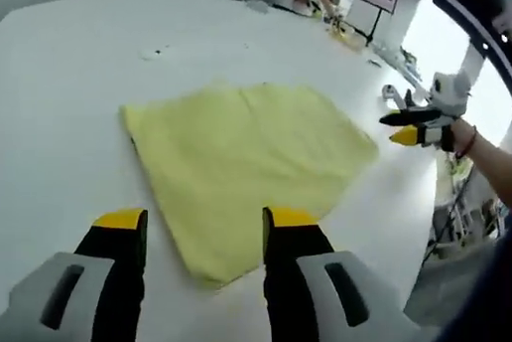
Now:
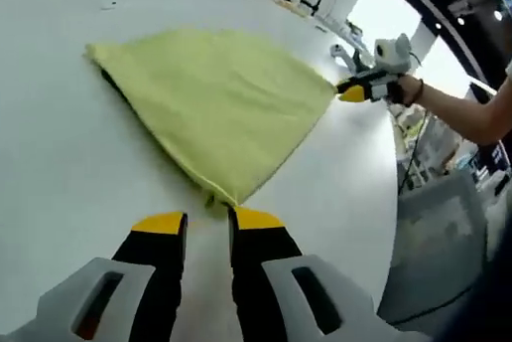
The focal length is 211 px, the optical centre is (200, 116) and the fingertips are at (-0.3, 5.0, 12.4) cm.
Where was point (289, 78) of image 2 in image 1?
[326, 139]
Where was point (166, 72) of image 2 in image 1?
[193, 143]
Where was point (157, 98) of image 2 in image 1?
[176, 176]
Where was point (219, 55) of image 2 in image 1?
[254, 118]
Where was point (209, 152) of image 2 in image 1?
[219, 240]
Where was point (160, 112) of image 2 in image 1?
[178, 193]
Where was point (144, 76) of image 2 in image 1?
[170, 148]
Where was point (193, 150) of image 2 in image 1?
[200, 237]
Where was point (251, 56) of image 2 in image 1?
[294, 117]
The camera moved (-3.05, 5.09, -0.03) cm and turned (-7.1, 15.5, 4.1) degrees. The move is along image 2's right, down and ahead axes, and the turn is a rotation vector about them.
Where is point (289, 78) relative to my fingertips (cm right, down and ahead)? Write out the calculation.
Same point in image 1: (326, 139)
Lens distortion: too large to triangulate
Depth by eye ≈ 31.2 cm
Right of the camera ≈ 14.2 cm
Down from the camera ≈ -6.1 cm
Offset = (right, down, depth) - fingertips = (14.2, -6.1, 31.2) - (-0.3, 5.0, 12.4) = (14.5, -11.1, 18.8) cm
Would closing now pinch that exact spot? no
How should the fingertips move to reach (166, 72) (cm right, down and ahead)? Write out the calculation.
Same point in image 1: (193, 143)
Lens distortion: small
Corrected for the turn = (193, 143) rotated by (7.1, -15.5, -4.1) degrees = (135, 120)
Disparity in y = 120 - 72 = 48 px
Pixels from centre = 120 - 116 = 4 px
Depth = (focal length × move down - pixels from centre × move ahead) / disparity = (211 × 5.09 - 4 × (-0.03)) / 48 = (1073.99 - (-0.12)) / 48 = 1074.11 / 48 = 22.4 cm
Right of the camera ≈ -3.7 cm
Down from the camera ≈ -4.8 cm
Offset = (right, down, depth) - fingertips = (-3.7, -4.8, 22.4) - (-0.3, 5.0, 12.4) = (-3.4, -9.8, 10.0) cm
Would closing now pinch that exact spot? no
